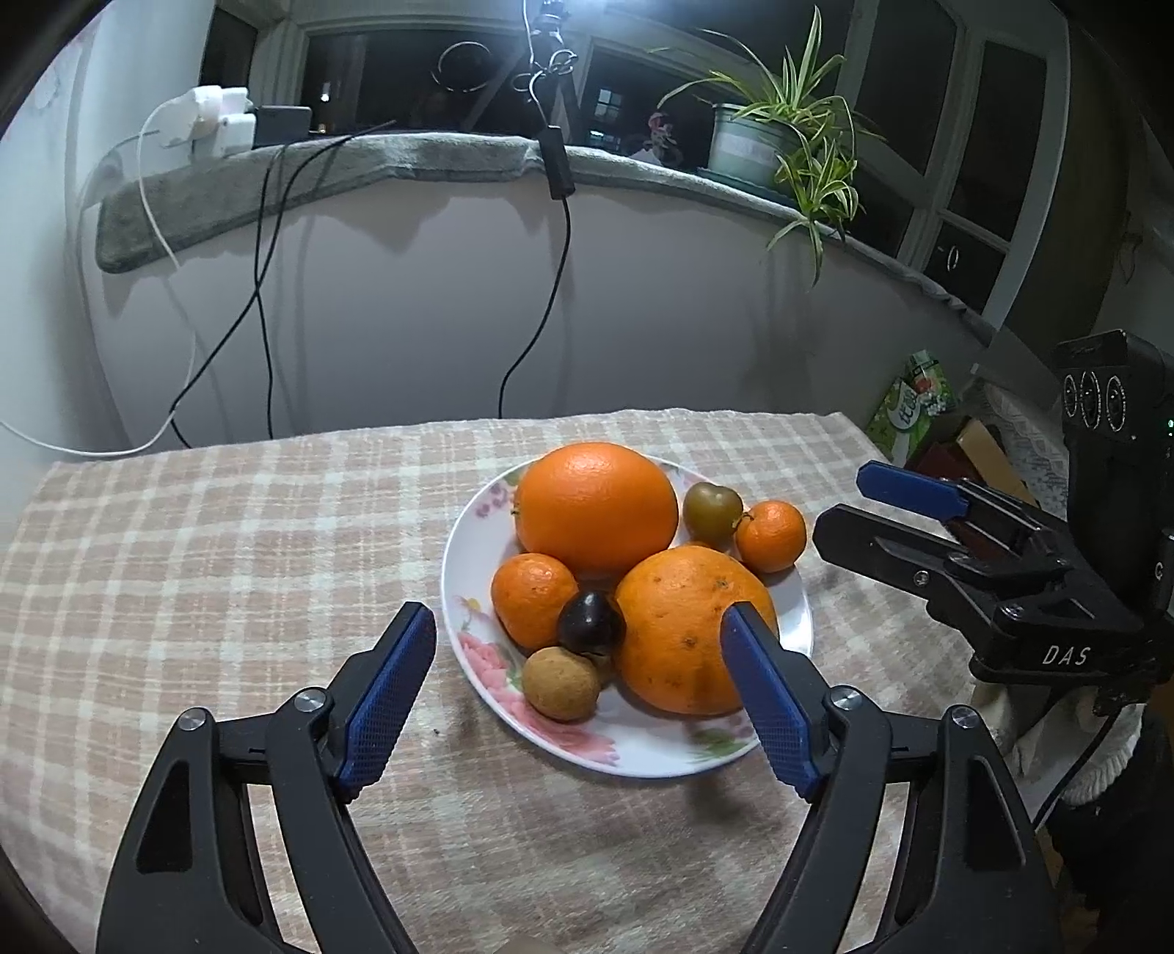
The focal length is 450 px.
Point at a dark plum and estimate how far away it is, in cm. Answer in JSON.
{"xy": [589, 624], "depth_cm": 15.1}
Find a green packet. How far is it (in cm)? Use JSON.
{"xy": [913, 404], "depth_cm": 65.1}
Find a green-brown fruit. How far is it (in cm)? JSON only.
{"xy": [712, 512], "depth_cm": 22.5}
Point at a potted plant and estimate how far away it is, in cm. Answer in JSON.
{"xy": [778, 140], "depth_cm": 37.5}
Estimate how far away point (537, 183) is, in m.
0.332
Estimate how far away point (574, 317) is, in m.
0.444
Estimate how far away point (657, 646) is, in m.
0.153
